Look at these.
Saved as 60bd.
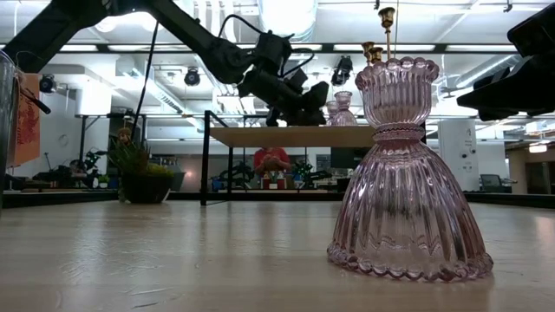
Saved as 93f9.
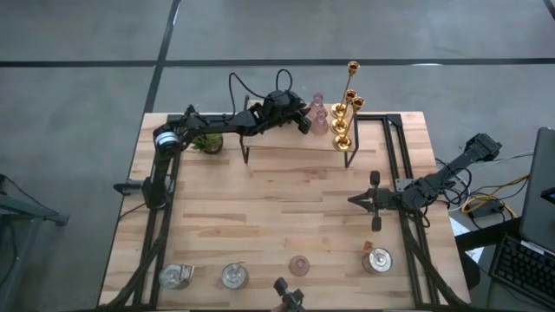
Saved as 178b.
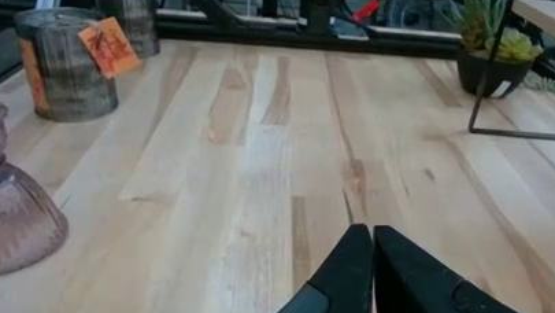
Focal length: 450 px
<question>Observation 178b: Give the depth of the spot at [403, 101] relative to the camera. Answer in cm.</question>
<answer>54.6</answer>
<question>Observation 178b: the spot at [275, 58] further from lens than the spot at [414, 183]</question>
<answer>Yes.</answer>
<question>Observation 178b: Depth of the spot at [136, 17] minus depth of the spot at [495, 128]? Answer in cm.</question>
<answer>10.9</answer>
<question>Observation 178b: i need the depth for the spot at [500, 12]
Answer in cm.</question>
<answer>55.9</answer>
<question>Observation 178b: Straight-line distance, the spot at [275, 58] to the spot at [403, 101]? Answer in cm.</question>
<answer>21.5</answer>
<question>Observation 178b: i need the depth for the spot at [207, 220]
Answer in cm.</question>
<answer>33.5</answer>
